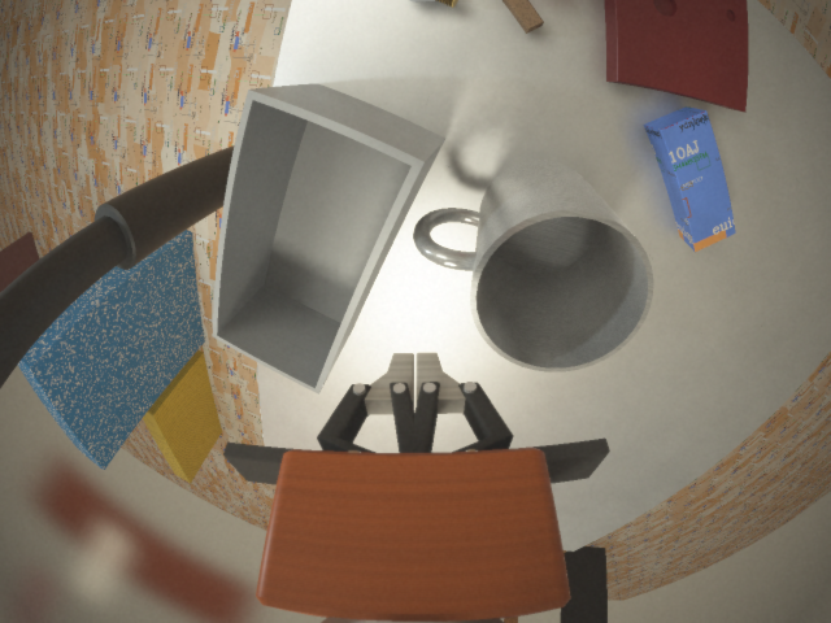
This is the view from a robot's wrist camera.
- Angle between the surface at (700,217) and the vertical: 90 deg
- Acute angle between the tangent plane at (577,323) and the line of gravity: 0 deg
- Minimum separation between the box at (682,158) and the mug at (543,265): 0.055 metres
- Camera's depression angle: 53 deg
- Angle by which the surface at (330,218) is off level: 0 deg
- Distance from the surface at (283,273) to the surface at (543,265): 0.226 metres
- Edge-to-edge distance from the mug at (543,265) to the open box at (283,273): 0.010 metres
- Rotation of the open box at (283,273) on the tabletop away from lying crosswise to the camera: 65 deg
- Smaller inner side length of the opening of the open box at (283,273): 0.093 metres
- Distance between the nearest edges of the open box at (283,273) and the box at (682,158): 0.140 metres
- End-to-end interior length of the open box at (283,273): 0.188 metres
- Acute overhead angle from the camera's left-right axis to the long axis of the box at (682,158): 56 deg
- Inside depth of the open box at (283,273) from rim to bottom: 0.081 metres
